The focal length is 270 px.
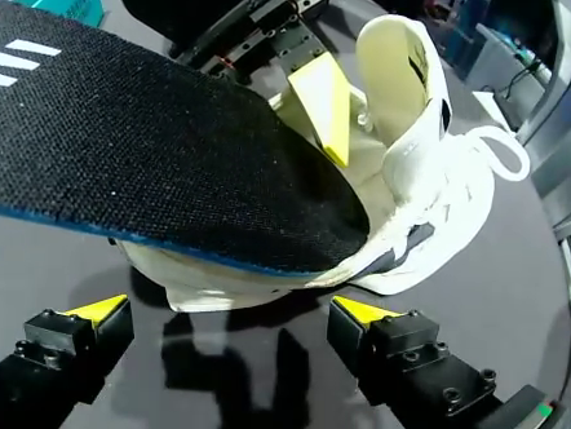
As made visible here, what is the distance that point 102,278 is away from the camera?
172 millimetres

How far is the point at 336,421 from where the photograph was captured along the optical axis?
0.498ft

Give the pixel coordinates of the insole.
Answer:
(96, 140)

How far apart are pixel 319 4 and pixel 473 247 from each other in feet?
0.807

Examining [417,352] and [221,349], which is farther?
[221,349]

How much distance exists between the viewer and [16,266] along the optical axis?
157 mm

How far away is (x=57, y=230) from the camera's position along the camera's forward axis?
180mm

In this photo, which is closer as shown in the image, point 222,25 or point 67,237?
point 222,25

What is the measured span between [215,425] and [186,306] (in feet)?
0.295

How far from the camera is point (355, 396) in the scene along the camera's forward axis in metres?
0.162

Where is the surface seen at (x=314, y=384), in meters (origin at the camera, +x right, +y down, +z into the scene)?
(0.024, 0.118, 0.164)

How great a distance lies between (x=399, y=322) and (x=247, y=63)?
147mm

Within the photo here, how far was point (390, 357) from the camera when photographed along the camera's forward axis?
0.229 ft

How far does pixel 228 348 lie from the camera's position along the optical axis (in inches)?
6.61

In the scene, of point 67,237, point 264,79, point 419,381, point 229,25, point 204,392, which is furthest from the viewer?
point 264,79

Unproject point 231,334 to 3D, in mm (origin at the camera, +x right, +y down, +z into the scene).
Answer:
(-34, 82, 172)

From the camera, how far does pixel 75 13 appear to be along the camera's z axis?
23.7cm

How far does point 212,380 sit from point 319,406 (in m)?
0.077
